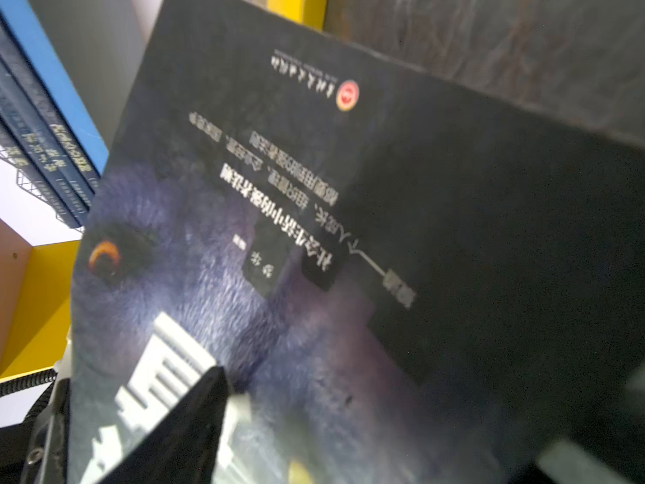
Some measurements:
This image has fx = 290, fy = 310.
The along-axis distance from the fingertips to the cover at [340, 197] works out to 6 millimeters.
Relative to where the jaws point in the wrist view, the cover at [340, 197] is 59 millimeters up.
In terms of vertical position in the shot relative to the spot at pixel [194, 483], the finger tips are further up.
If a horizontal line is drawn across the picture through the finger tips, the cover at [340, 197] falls above it.
